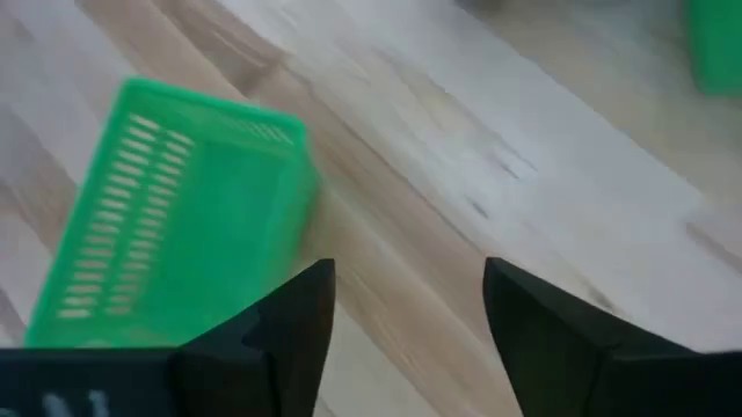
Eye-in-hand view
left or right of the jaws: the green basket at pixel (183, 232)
Left.
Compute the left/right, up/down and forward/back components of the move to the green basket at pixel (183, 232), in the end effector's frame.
Left by 13.5 centimetres; down by 4.3 centimetres; forward by 12.7 centimetres.
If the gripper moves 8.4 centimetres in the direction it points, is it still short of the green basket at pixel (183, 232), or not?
Yep.
